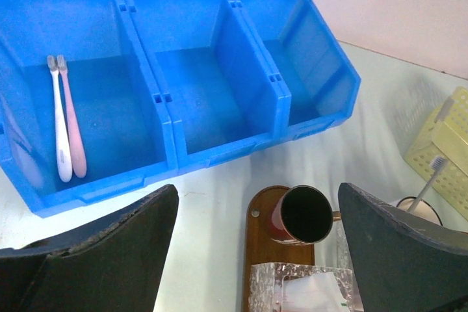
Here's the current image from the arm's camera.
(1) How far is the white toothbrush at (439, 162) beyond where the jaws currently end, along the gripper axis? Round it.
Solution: 16 cm.
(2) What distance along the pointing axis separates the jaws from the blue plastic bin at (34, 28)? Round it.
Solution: 27 cm.
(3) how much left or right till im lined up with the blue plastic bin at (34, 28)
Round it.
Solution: 29 cm to the left.
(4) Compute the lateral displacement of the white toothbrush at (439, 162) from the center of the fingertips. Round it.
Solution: 25 cm to the right.
